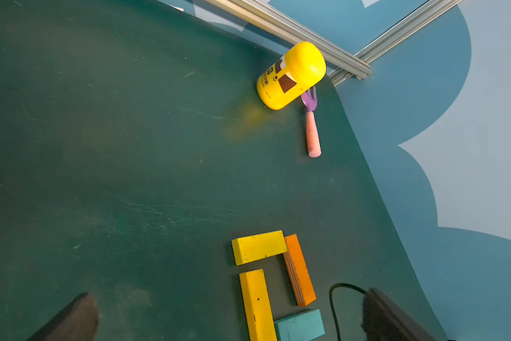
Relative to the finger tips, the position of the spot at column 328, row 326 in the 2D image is lower.
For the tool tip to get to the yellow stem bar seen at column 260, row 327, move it 1.3 in to the right, 8.7 in down and 4.5 in forward.
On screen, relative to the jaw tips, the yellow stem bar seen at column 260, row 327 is lower.
